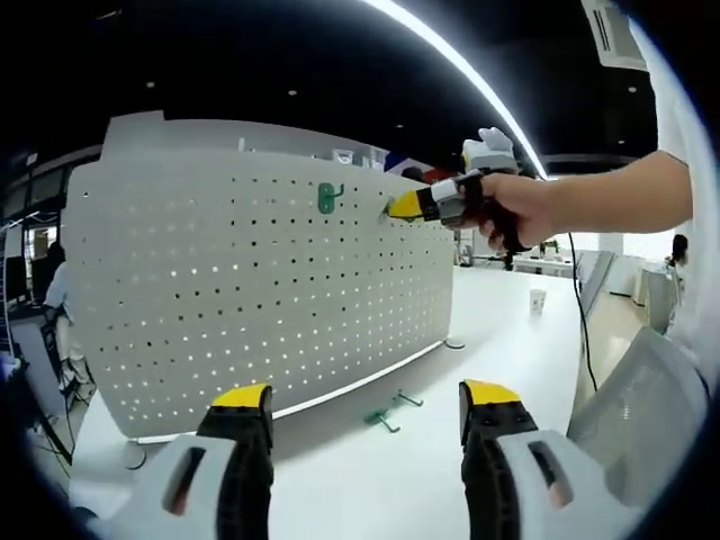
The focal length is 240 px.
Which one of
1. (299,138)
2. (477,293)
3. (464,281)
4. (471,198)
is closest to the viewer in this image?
(471,198)

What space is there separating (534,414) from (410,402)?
0.216 metres

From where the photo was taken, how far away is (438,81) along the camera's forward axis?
1913 mm

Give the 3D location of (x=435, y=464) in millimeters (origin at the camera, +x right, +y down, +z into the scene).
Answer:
(87, 229, 212)

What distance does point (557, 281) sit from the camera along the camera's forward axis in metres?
1.256

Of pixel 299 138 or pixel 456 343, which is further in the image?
pixel 299 138

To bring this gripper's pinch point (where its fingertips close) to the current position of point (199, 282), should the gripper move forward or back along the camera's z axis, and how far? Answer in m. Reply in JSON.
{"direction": "forward", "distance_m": 0.101}

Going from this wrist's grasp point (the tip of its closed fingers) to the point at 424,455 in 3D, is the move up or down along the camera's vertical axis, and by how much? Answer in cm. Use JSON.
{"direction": "down", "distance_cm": 17.5}

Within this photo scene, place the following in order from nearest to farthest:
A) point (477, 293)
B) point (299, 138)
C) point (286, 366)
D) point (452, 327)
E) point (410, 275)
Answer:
1. point (286, 366)
2. point (410, 275)
3. point (452, 327)
4. point (477, 293)
5. point (299, 138)

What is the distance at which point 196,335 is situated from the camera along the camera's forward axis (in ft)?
0.737

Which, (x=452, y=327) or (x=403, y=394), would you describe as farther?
(x=452, y=327)

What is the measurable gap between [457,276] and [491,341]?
3.551 ft

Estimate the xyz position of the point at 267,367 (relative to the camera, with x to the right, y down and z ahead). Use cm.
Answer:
(-13.2, 12.5, 28.8)

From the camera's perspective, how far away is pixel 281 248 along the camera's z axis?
287 mm

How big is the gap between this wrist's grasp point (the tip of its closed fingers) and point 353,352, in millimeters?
271

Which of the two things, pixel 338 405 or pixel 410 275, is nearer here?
pixel 338 405

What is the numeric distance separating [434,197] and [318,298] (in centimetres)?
20.5

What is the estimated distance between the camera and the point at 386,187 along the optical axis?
387 millimetres

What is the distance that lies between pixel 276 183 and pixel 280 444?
0.341 meters

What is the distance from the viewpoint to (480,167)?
0.246m

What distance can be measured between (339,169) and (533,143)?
467.0 centimetres

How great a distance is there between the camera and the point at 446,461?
0.213 metres

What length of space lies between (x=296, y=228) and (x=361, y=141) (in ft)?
11.728

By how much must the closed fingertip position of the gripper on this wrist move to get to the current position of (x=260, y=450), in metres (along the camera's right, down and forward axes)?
(-0.035, 0.013, -0.061)

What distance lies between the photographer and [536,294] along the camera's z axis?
717 mm

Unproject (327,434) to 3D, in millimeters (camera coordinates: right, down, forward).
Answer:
(-50, 220, 274)

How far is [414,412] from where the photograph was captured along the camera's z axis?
0.320 m
